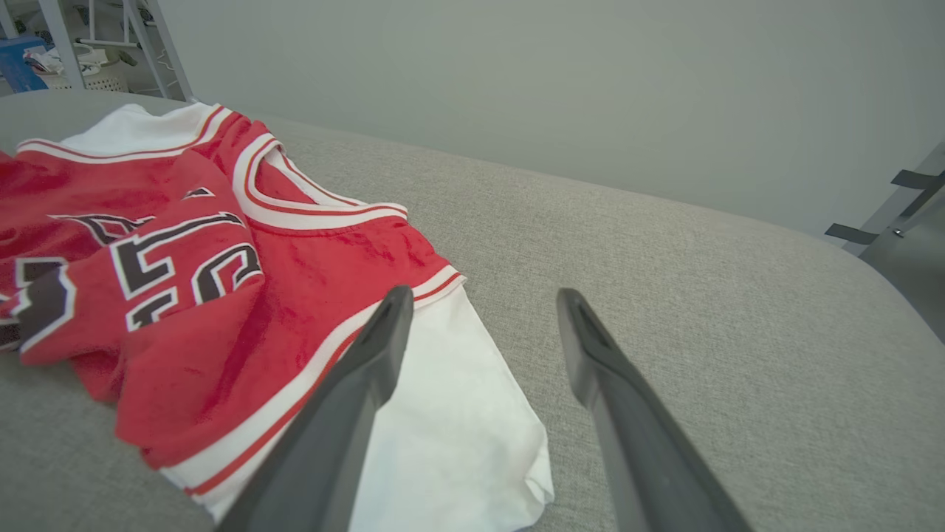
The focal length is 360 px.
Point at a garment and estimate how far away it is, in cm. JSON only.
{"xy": [198, 274], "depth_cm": 17.0}
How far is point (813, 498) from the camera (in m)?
0.155
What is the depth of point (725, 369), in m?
0.202
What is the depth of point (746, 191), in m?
0.502
